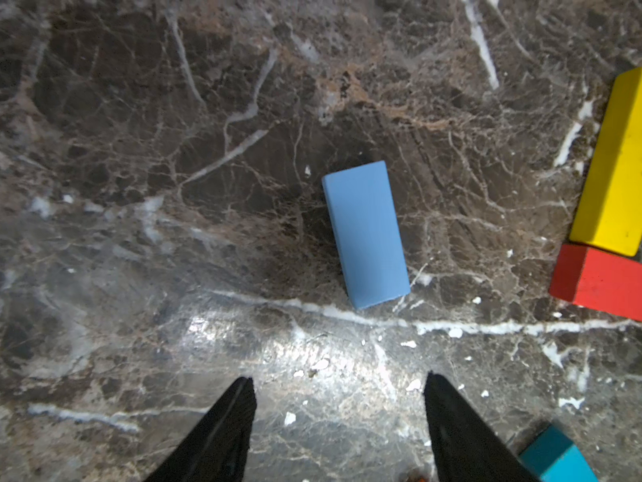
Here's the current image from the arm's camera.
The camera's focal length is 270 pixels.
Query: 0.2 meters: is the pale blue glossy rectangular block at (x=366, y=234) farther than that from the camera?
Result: no
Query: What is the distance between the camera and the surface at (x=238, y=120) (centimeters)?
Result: 12.6
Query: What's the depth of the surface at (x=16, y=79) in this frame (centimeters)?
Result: 11.7
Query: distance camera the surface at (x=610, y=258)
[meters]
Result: 0.136
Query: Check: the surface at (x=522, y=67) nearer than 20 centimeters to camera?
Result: yes
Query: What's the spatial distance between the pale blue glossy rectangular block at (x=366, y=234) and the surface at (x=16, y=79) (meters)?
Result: 0.158
